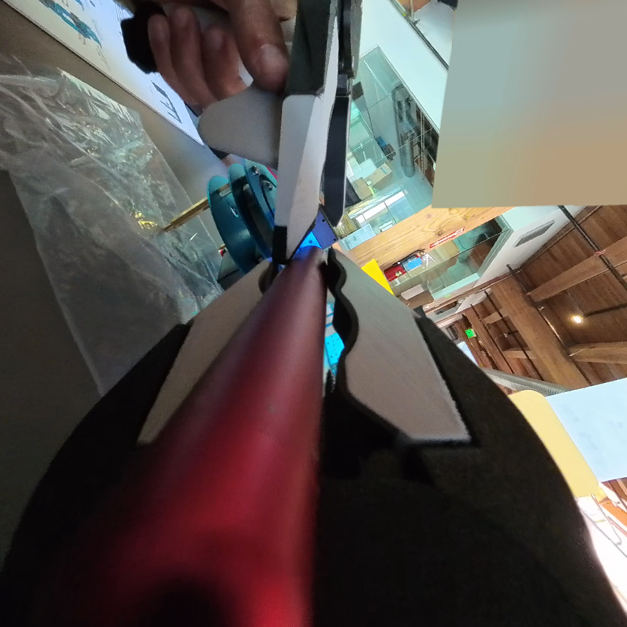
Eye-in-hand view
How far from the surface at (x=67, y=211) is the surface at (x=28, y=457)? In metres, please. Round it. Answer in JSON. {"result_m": 0.11}
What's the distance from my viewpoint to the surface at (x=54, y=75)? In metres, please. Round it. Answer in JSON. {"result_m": 0.17}
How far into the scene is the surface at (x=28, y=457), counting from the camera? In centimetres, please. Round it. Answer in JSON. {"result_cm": 9}
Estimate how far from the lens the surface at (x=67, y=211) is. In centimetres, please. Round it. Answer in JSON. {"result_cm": 14}
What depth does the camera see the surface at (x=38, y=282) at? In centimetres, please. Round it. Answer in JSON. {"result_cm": 12}
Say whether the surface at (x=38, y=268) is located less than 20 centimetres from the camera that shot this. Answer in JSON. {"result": true}
